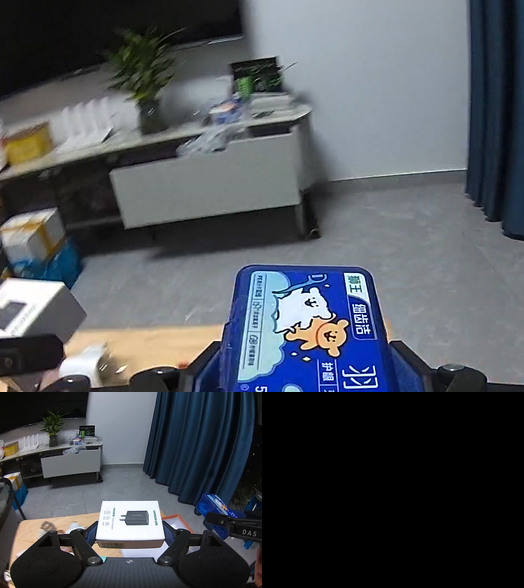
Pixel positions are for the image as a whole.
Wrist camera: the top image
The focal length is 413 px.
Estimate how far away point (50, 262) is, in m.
1.239
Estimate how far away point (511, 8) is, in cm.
108.3
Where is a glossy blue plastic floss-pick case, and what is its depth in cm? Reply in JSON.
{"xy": [308, 351], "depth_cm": 11.8}
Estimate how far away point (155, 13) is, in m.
1.301
